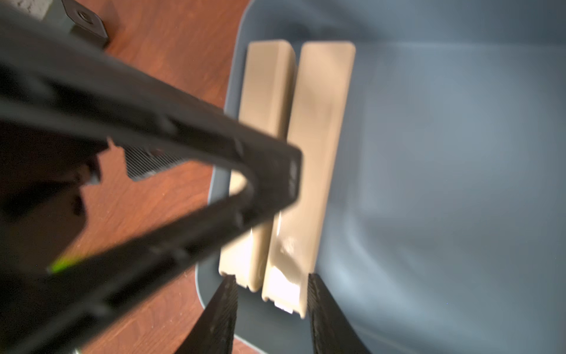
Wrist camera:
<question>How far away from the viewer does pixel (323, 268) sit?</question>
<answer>The depth is 13.4cm.</answer>
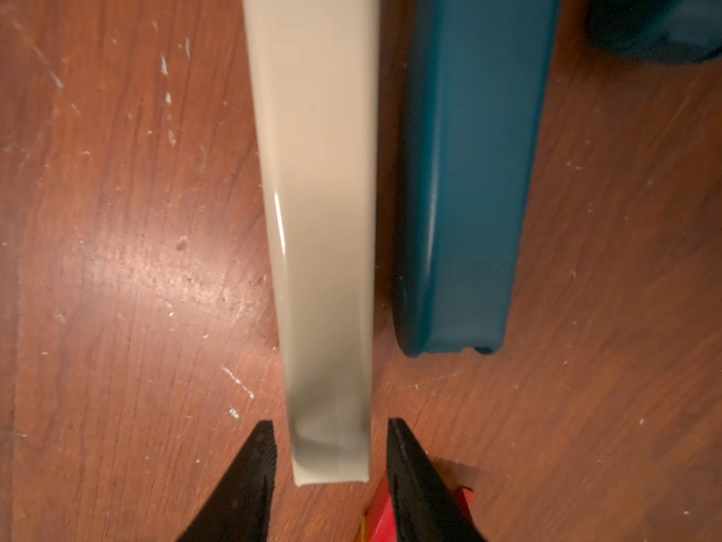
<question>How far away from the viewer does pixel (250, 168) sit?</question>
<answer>The depth is 9.9cm.</answer>
